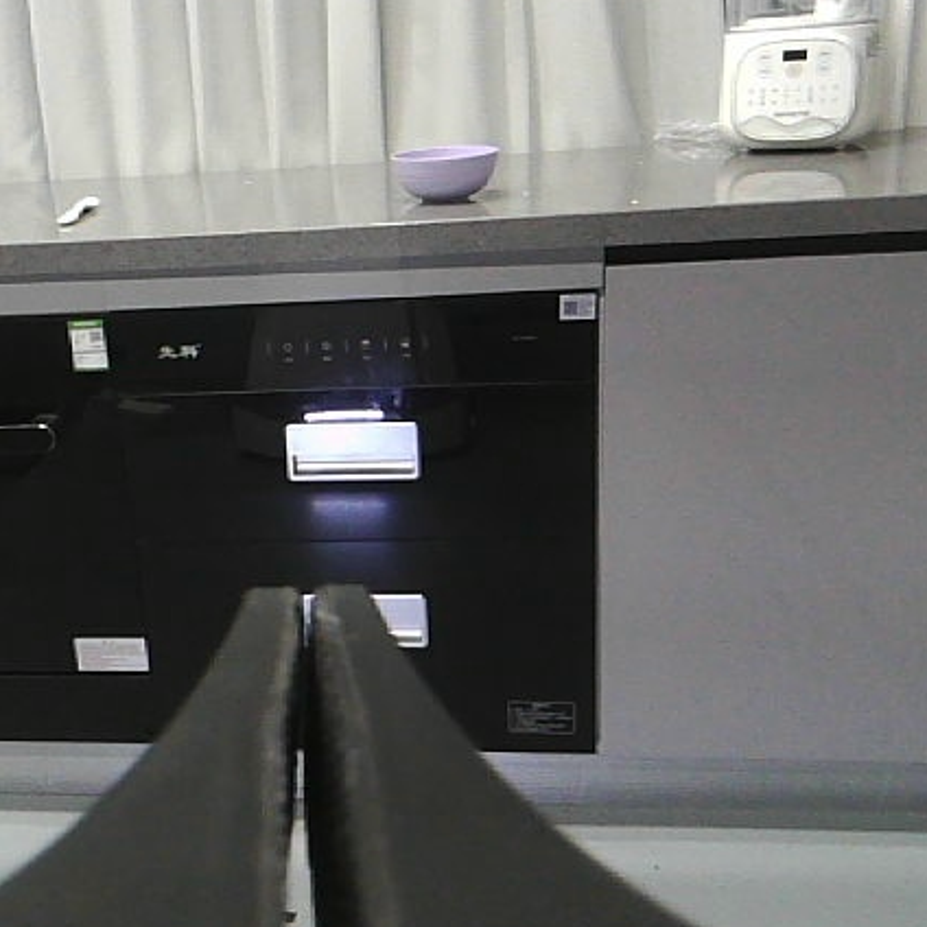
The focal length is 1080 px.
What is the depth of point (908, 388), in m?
1.201
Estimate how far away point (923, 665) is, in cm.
131.2
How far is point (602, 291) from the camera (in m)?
1.214
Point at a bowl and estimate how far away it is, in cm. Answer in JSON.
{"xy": [433, 173], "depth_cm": 127.4}
